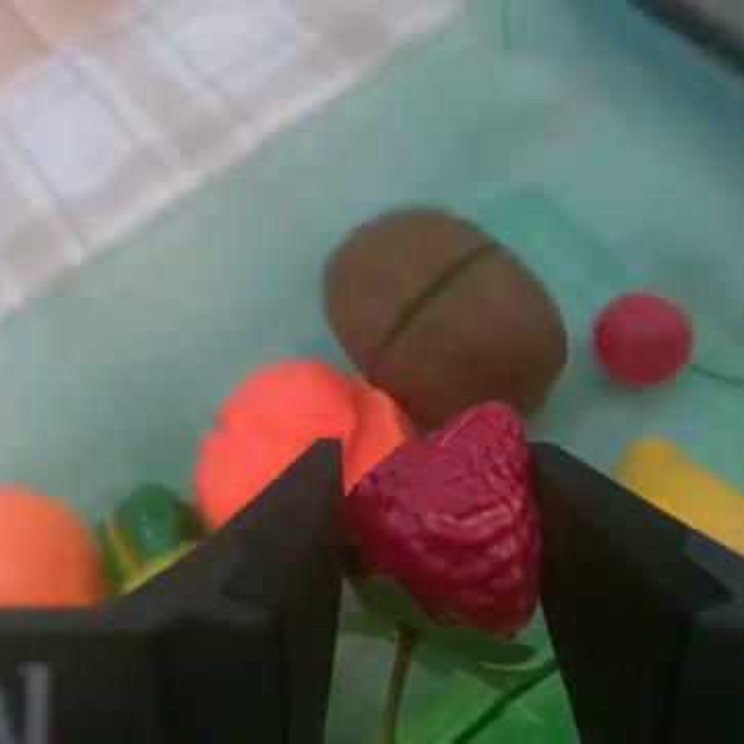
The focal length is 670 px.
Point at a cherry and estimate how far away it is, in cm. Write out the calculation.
Location: (641, 337)
Edges: (594, 341), (693, 341)
Apparent size = 693 - 594 = 99 px
Real size ~ 2.5 cm
Depth = focal length * real size / apparent size = 670 * 2.5 / 99 = 16.9 cm
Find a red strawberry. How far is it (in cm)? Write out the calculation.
Location: (439, 515)
Edges: (432, 433), (455, 620)
Apparent size = sqrt((455 - 432)**2 + (620 - 433)**2) = 188 px
Real size ~ 2.8 cm
Depth = focal length * real size / apparent size = 670 * 2.8 / 188 = 10.0 cm
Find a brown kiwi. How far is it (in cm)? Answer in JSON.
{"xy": [445, 313], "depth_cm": 15.4}
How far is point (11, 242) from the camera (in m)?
0.237
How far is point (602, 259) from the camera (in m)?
0.210
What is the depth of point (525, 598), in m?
0.092
